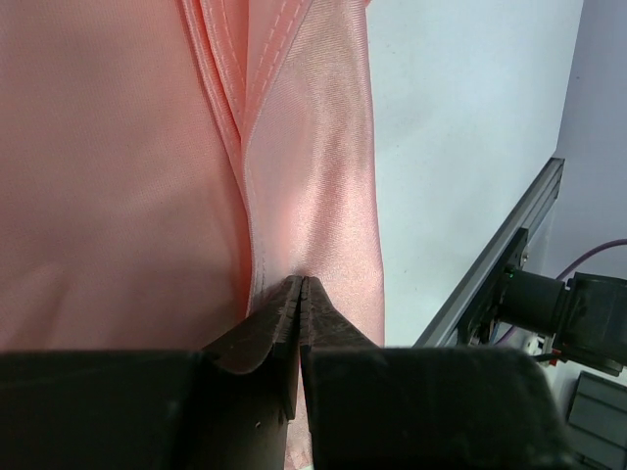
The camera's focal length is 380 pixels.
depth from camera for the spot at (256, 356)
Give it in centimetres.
7.3 cm.
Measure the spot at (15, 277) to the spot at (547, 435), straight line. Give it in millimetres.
97 mm.
